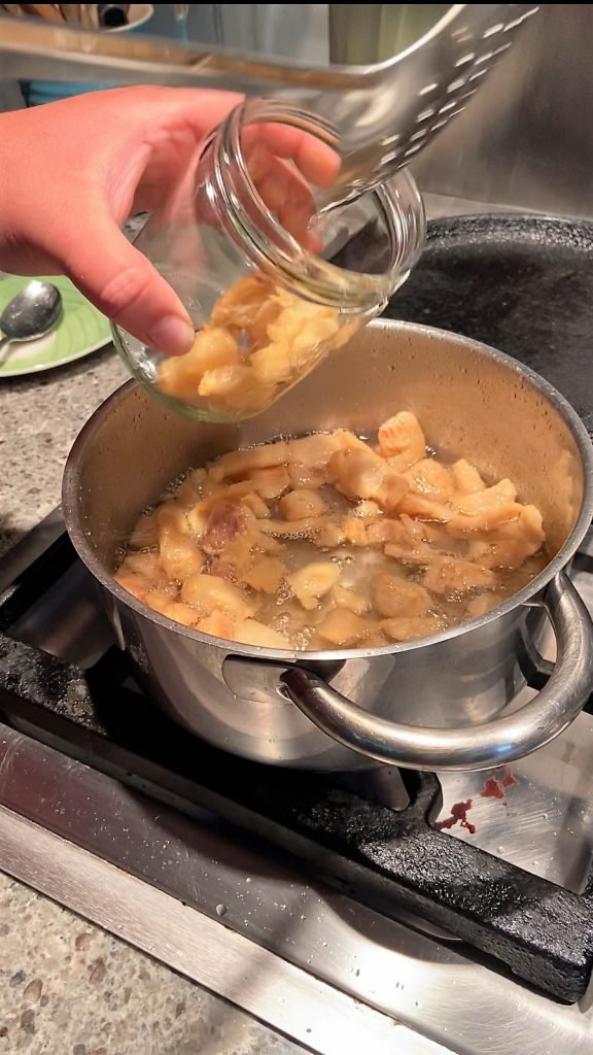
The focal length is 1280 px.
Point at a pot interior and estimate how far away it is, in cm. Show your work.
Pixel: (355, 401)
Endpoints: (69, 460), (566, 409)
Span in the image = √((566 − 69)² + (460 − 409)²) = 500 px
True span ≈ 20.9 cm
Distance = focal length × true span / span in the image = 1280 × 20.9 / 500 = 53.5 cm
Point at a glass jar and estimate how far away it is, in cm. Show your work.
Pixel: (268, 265)
Endpoints: (179, 410), (335, 141)
Span in the image = √((335 − 179)² + (410 − 141)²) = 311 px
True span ≈ 10.5 cm
Distance = focal length × true span / span in the image = 1280 × 10.5 / 311 = 43.2 cm
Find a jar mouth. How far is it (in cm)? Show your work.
Pixel: (284, 245)
Endpoints: (210, 141), (399, 282)
Span in the image = √((399 − 210)² + (282 − 141)²) = 236 px
True span ≈ 7.4 cm
Distance = focal length × true span / span in the image = 1280 × 7.4 / 236 = 40.1 cm
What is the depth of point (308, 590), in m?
0.495
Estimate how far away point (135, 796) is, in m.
0.438
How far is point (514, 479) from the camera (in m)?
0.546
